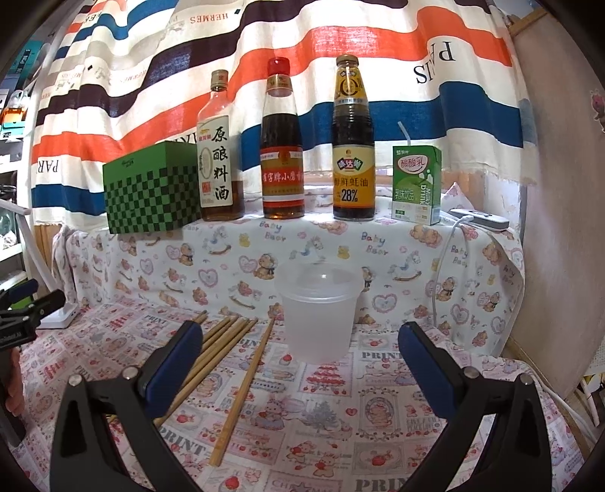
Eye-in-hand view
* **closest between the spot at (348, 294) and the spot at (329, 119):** the spot at (348, 294)
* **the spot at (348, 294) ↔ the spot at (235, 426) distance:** 164 mm
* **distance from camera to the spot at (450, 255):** 271 mm
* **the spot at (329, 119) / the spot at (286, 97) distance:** 71 mm
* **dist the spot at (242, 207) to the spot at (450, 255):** 315 mm
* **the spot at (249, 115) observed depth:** 308 mm
